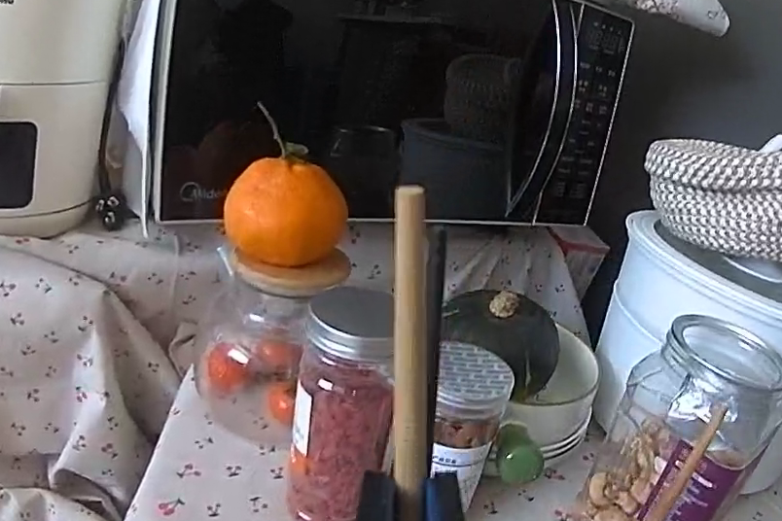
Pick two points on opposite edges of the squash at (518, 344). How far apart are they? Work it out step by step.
Real size ≈ 9.1 cm
Edges: (460, 294), (552, 374)
Apparent size = sqrt((552 - 460)^2 + (374 - 294)^2) = 122 px
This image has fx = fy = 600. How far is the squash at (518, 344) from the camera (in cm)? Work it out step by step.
Depth = focal length * real size / apparent size = 600 * 9.1 / 122 = 44.8 cm
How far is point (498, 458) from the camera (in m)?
0.359
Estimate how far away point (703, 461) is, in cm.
30.9
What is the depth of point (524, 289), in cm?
69.6
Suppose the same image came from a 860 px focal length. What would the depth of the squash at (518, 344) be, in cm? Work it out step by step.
Depth = focal length * real size / apparent size = 860 * 9.1 / 122 = 64.1 cm
